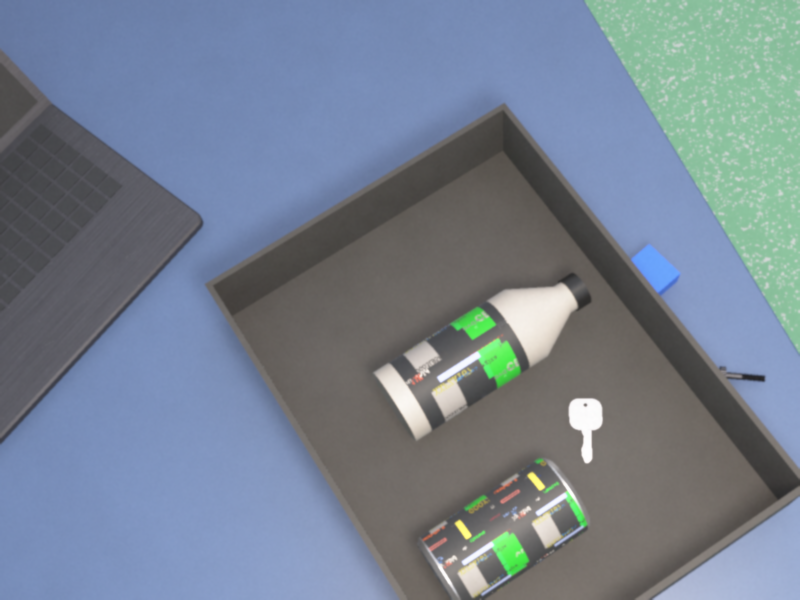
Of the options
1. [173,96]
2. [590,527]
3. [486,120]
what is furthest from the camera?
[173,96]

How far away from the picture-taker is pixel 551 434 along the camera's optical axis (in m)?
0.922

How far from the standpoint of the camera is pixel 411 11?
1.092m

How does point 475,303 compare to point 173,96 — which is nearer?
point 475,303

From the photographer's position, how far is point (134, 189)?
1030 millimetres

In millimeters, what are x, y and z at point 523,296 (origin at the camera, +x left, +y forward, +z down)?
(-101, 905, -3)

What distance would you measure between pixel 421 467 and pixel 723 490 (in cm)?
24.4

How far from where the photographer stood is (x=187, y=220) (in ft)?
3.326

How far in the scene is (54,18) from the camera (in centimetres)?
112.5

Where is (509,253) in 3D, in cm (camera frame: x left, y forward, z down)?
(-9.7, 98.5, -4.1)

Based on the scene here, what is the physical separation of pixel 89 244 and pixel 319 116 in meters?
0.245

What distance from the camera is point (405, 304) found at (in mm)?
975

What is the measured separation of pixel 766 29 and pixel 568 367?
1331mm

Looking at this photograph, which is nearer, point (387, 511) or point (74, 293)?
point (387, 511)

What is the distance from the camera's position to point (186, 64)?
1091 mm

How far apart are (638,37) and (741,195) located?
364mm

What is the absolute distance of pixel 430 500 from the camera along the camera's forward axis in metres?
0.910
